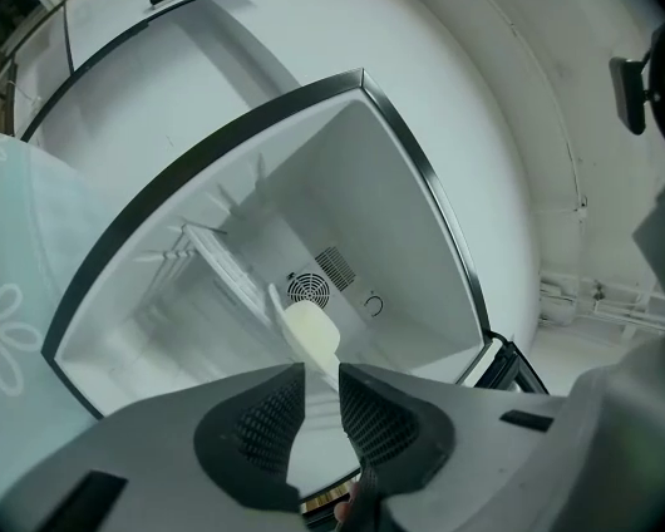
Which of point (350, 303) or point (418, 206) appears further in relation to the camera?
point (350, 303)

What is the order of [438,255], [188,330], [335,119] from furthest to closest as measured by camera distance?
[188,330]
[438,255]
[335,119]

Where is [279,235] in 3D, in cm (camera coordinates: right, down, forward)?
(-9.5, -5.5, 32.9)

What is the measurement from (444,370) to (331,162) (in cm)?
34.5

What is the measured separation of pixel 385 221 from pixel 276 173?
0.15 m

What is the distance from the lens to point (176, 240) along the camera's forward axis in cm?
15.1

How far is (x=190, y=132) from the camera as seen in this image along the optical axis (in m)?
0.43

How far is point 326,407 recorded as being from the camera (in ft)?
1.04

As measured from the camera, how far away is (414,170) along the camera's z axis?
16.3 centimetres

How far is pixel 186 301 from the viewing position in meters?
0.29

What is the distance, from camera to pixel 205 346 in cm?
30.3

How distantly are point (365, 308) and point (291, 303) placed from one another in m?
0.16

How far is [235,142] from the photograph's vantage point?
113 mm

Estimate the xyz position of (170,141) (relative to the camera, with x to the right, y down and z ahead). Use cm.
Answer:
(-50.6, -39.5, 41.6)

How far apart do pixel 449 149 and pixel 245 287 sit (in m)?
1.04

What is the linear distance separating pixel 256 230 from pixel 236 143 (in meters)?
0.21

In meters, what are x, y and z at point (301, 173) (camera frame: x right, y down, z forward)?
(-0.044, -0.134, 0.256)

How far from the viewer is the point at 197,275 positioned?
290 millimetres

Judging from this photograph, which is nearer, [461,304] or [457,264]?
[457,264]

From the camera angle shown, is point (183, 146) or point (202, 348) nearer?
point (202, 348)

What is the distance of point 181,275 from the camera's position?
0.895 ft

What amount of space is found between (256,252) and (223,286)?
0.282 ft

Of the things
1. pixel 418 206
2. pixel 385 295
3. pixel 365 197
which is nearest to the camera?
pixel 418 206
